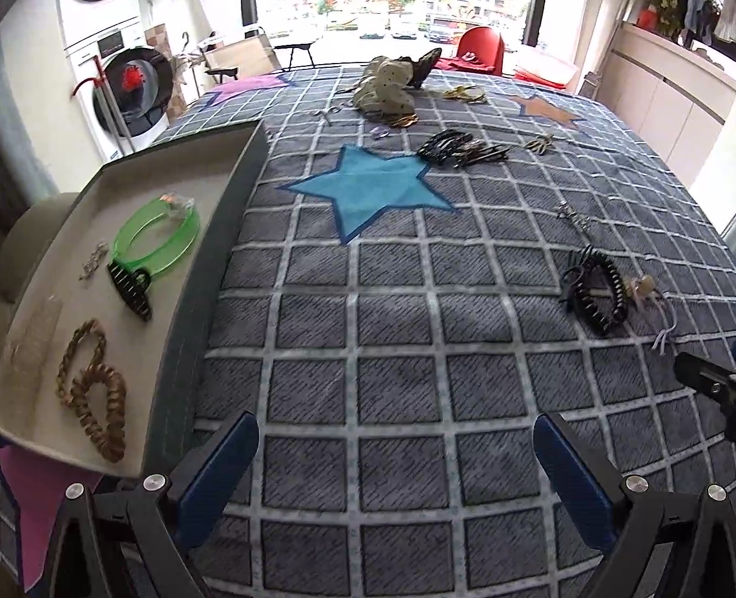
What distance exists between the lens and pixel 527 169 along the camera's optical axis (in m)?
0.26

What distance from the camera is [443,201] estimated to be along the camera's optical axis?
23.1cm

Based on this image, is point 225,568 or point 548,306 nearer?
point 225,568

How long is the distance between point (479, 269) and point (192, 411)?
0.18m

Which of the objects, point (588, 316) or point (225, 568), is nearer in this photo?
point (225, 568)

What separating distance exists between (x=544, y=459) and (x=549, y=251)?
15.6 centimetres

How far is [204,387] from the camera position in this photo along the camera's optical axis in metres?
0.15

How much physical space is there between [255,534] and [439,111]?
0.42 metres

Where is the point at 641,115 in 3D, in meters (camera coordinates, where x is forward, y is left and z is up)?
(1.108, -1.437, 1.037)

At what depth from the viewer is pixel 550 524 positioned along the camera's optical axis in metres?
0.10

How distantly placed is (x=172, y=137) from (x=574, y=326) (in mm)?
494

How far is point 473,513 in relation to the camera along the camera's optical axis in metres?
0.11

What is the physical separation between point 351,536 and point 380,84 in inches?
15.33

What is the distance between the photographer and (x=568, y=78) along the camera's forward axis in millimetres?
1347

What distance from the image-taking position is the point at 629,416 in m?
0.13

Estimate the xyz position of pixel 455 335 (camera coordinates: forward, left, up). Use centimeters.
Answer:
(16.5, -4.5, -1.8)

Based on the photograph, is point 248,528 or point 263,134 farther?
point 263,134

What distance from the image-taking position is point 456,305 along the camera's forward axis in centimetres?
17.6

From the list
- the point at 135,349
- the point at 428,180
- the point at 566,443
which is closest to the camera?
the point at 566,443

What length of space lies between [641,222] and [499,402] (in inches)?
9.66

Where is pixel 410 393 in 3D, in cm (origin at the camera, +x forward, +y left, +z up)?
(14.8, -1.9, -4.4)

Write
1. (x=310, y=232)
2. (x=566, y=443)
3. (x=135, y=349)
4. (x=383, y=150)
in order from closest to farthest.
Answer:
(x=566, y=443), (x=135, y=349), (x=310, y=232), (x=383, y=150)

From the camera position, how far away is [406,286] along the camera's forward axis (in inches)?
7.30
